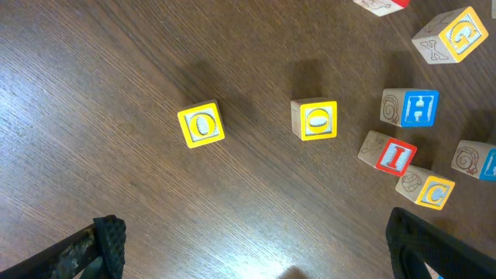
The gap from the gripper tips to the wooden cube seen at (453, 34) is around 22 cm.
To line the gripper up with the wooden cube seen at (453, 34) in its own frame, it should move 16 cm right and 6 cm up.
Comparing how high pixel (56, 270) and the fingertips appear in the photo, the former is lower.
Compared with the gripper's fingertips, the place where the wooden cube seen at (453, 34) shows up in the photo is higher.
